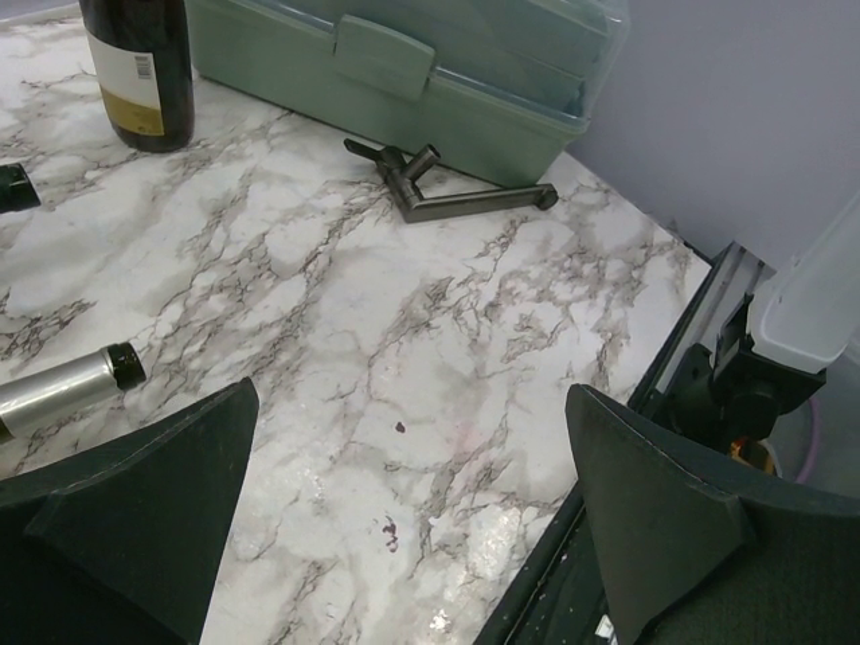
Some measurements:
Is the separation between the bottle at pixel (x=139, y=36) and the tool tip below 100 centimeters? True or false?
true
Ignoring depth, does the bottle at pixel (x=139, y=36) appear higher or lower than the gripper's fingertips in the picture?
higher
